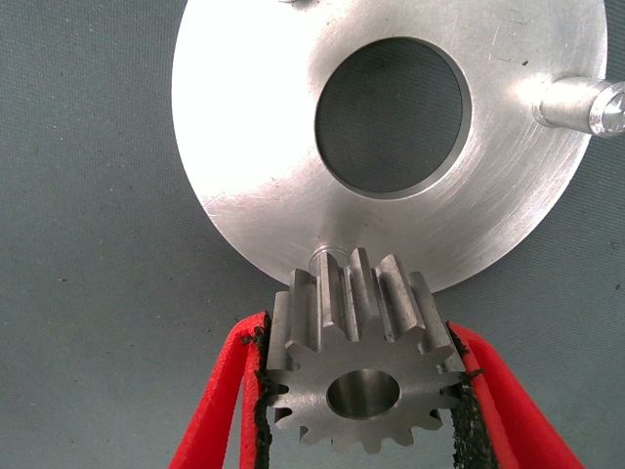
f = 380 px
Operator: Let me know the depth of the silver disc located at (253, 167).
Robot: about 12.0 centimeters
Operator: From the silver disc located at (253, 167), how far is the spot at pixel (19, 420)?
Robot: about 16.2 centimeters
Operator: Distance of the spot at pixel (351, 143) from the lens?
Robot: about 12.6 centimeters
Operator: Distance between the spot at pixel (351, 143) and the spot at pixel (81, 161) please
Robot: about 8.8 centimeters
